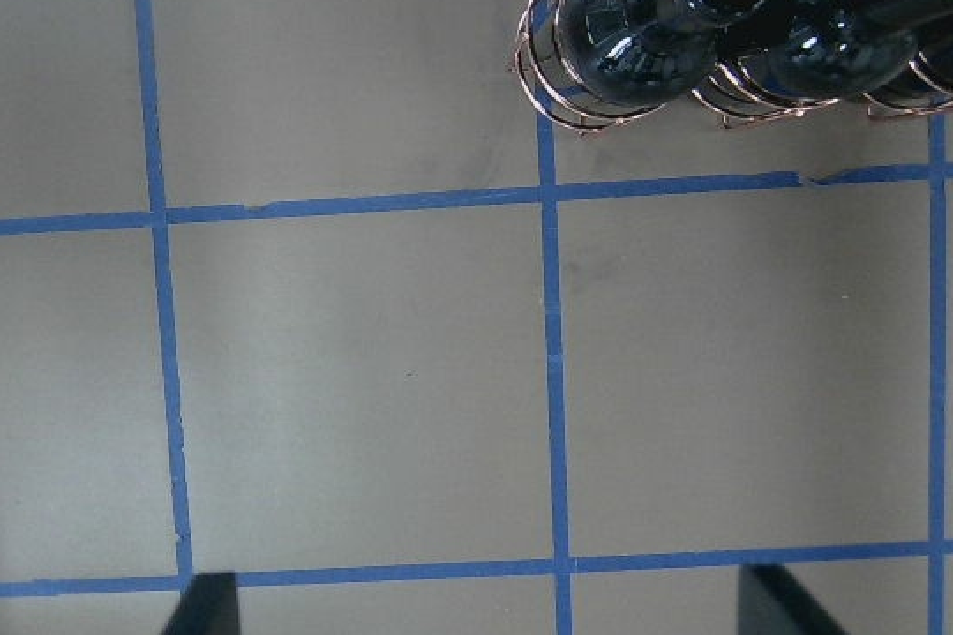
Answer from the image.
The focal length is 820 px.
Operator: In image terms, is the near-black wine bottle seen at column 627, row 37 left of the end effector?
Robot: No
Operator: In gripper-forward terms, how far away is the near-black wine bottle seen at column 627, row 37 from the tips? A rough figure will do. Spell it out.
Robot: Eighteen centimetres
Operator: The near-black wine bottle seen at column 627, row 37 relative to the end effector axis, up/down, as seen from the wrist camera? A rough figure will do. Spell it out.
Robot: Up: fourteen centimetres
